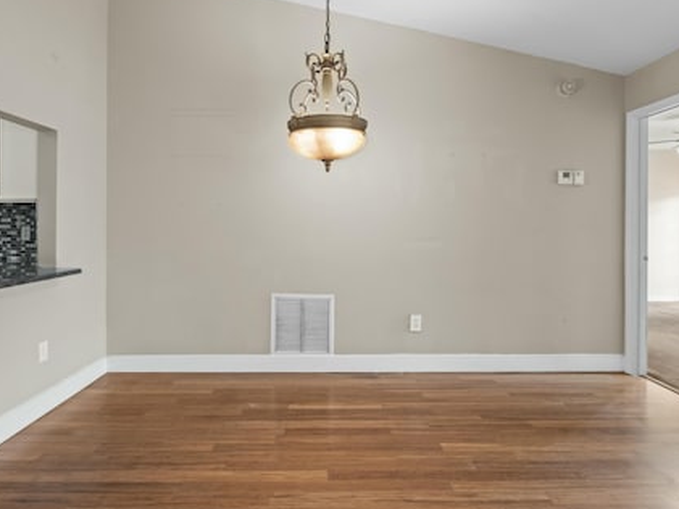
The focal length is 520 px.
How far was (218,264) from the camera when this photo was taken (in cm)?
408

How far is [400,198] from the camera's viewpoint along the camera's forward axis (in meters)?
4.13

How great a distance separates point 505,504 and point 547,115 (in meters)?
3.03

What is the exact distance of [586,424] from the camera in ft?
10.5

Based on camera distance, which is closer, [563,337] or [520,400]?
[520,400]

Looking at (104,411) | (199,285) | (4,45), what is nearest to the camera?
(4,45)

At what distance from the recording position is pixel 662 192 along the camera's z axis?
28.6 ft

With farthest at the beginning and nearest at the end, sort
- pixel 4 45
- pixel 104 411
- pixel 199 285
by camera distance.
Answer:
1. pixel 199 285
2. pixel 104 411
3. pixel 4 45

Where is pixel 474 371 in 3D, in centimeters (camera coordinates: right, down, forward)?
(107, 91, 425)

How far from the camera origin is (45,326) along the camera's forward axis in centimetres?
319

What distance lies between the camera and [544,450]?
9.32 ft

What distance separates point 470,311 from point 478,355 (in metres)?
0.35

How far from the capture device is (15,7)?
274 cm

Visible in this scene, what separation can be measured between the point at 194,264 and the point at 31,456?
1.74 meters

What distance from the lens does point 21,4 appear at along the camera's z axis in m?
2.80

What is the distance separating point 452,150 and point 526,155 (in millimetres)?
599

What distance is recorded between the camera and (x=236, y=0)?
3.95 metres

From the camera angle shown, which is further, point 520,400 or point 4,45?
point 520,400

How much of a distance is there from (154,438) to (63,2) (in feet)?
9.07

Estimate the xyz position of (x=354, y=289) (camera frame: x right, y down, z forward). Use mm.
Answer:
(111, 266, 4165)

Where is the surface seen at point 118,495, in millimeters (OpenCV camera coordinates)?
(-947, 1026, 2292)

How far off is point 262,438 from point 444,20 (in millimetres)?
3127

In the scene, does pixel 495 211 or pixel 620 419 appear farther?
pixel 495 211
